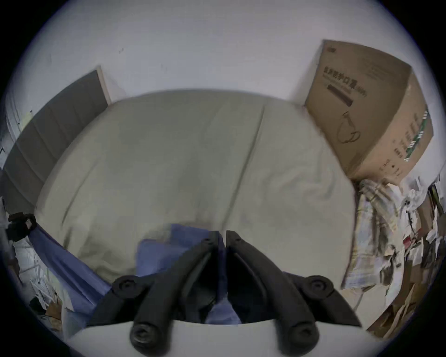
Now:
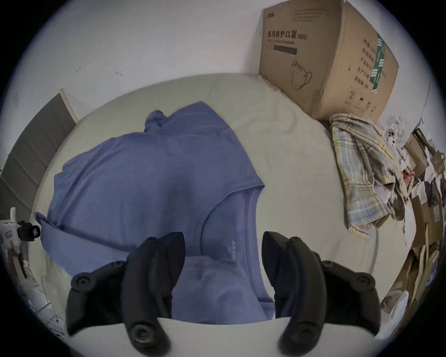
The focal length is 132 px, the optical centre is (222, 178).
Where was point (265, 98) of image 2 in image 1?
[310, 145]
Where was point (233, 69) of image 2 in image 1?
[281, 94]
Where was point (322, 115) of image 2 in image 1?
[356, 176]
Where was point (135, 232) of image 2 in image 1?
hidden
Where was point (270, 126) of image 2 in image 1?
[312, 187]
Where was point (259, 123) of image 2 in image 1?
[303, 182]
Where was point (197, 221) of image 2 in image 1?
hidden
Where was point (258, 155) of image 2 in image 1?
[297, 221]
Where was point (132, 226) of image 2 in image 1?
hidden
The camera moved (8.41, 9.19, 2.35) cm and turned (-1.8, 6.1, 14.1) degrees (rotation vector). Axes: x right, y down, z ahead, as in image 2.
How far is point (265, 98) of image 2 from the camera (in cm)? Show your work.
In image 1: (310, 145)
Lens distortion: too large to triangulate
Estimated depth ≈ 41.2 cm
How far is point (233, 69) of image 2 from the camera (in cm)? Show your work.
In image 1: (281, 94)
Lens distortion: too large to triangulate
Estimated depth ≈ 65.4 cm
